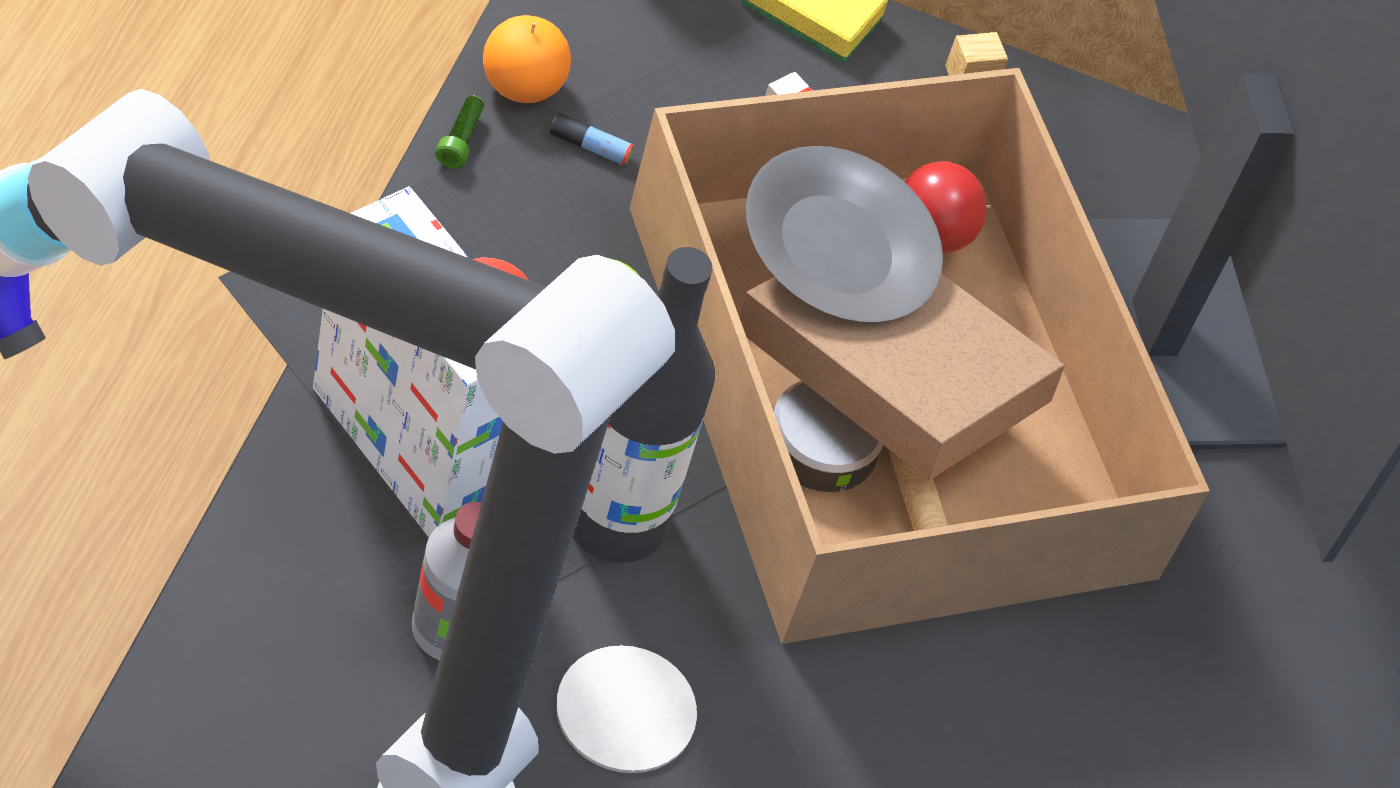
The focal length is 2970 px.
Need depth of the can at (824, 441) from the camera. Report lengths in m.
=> 2.18 metres
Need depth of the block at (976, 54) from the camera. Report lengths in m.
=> 2.43 metres
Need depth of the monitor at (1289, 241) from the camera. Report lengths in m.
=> 2.12 metres
